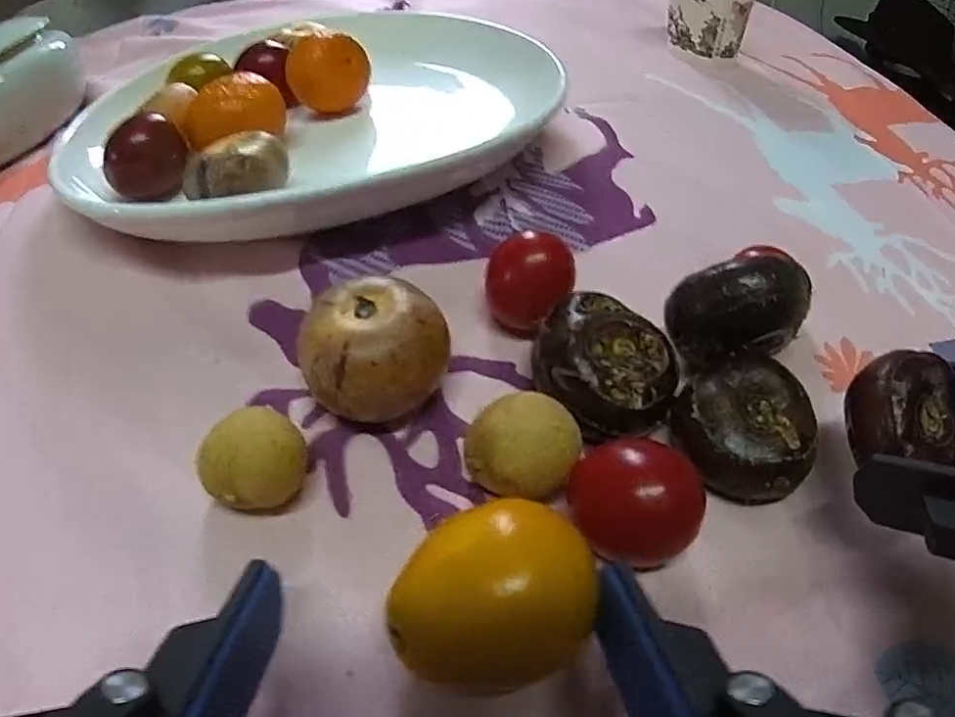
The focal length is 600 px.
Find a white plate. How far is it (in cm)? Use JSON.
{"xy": [485, 117], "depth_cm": 26.9}
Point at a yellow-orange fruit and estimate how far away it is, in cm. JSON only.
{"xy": [493, 595], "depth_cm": 10.1}
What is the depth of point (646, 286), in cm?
19.8
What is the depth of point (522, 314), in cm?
17.3
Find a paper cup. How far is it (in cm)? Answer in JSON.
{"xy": [713, 14], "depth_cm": 30.9}
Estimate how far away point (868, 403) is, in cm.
11.8
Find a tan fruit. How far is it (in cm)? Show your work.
Pixel: (372, 351)
Opposite edges: (296, 351), (451, 351)
Size in the image = 451 - 296 = 155 px
True size ≈ 4.0 cm
Distance from the camera = focal length × true size / size in the image = 600 × 4.0 / 155 = 15.5 cm
